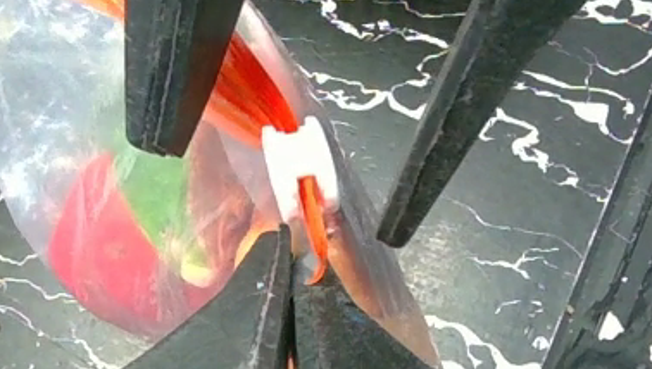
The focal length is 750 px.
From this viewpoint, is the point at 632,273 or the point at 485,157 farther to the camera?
the point at 485,157

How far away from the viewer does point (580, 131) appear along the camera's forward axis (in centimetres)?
40.8

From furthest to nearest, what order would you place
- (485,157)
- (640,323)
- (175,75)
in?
(485,157)
(640,323)
(175,75)

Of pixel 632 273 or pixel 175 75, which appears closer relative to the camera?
pixel 175 75

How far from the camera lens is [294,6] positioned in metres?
0.48

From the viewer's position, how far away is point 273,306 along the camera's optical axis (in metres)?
0.11

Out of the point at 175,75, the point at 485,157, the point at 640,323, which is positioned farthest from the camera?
the point at 485,157

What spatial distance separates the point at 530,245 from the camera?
1.251ft

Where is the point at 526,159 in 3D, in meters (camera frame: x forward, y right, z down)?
(0.405, 0.108, -0.014)

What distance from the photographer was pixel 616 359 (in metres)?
0.35

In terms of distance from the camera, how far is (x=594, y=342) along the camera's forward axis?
35.6 cm

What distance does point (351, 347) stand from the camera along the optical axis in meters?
0.09

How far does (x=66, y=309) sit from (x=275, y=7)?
0.743 feet

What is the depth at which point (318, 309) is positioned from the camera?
0.11 meters

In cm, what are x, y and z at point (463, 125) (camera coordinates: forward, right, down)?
(10.9, 2.0, -0.9)

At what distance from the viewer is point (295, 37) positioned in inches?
18.38

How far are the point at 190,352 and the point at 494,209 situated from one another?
32.2 cm

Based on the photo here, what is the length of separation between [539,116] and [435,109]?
32.4 centimetres

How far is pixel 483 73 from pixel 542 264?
293 mm

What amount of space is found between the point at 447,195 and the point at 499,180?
0.03 meters

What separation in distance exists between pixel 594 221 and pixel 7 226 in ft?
1.07

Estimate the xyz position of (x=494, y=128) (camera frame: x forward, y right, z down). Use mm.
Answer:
(416, 93, -31)
